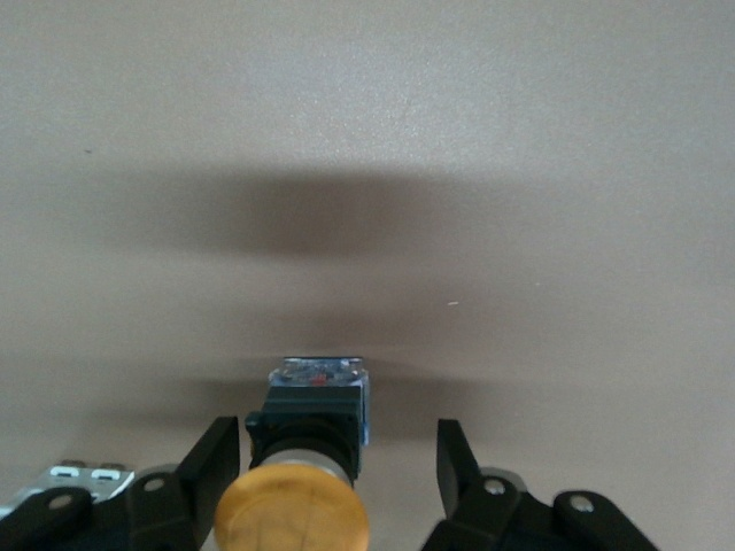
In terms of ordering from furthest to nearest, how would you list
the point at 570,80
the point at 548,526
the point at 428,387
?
the point at 428,387 → the point at 570,80 → the point at 548,526

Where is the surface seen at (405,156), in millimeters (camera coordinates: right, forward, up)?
(13, 163, 44)

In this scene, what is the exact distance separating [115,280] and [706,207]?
9.02 inches

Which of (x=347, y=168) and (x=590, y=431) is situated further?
(x=590, y=431)

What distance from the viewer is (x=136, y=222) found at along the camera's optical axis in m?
0.167

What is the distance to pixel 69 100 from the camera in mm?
157

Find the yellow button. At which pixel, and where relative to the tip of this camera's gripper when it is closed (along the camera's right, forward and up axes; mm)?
(293,522), offset (-7, -59, 1)

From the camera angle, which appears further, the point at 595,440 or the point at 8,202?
the point at 595,440

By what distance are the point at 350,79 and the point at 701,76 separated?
0.410 feet

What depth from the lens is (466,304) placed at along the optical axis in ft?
0.575

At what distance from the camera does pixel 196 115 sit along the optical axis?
0.520ft

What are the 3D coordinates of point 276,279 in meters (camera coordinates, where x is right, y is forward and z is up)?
(-0.036, 0.172, -0.001)

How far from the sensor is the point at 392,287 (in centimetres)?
17.3

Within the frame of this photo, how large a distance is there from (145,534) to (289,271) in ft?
0.328

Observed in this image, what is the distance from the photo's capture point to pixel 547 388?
18.3 centimetres

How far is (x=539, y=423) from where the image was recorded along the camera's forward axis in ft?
0.613

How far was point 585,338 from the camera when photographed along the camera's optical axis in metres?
0.179

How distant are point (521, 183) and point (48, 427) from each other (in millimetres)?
216
